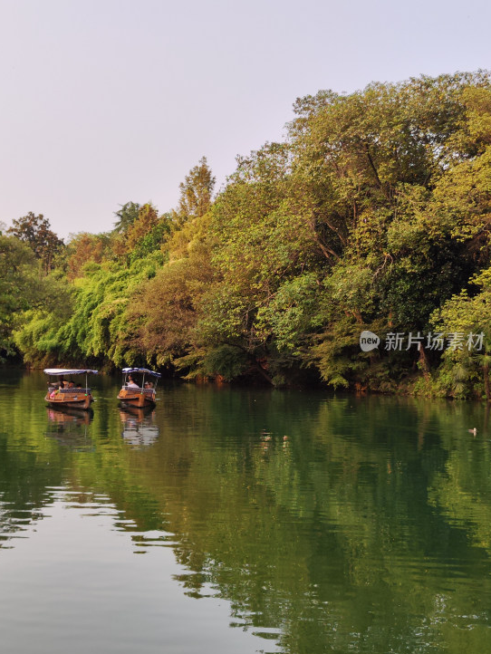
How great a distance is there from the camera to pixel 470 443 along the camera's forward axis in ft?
75.2

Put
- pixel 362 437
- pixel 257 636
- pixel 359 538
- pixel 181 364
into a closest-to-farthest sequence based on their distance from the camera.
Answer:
1. pixel 257 636
2. pixel 359 538
3. pixel 362 437
4. pixel 181 364

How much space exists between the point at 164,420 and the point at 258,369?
25.0 meters

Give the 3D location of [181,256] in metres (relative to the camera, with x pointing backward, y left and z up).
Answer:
(-61.73, 5.00, 5.50)

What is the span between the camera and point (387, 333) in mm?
43375

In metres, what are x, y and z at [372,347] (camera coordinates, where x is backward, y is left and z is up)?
(-44.17, -7.15, -1.15)

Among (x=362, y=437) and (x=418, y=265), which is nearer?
(x=362, y=437)

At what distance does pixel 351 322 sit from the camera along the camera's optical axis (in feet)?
149

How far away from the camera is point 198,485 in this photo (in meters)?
16.0

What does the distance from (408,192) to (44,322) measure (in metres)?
43.0

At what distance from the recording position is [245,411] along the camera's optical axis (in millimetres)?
34316

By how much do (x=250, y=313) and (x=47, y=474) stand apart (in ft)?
103

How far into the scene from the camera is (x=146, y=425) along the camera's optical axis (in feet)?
93.5

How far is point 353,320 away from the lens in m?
45.6

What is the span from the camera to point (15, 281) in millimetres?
53718

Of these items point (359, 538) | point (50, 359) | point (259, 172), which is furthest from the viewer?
point (50, 359)

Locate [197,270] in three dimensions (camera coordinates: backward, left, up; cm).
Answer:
(-5620, 339, 404)

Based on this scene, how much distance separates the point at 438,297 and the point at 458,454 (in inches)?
753

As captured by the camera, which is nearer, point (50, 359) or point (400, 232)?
point (400, 232)

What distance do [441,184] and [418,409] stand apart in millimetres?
10085

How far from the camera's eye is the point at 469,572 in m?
9.93

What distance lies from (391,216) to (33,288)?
29.9m
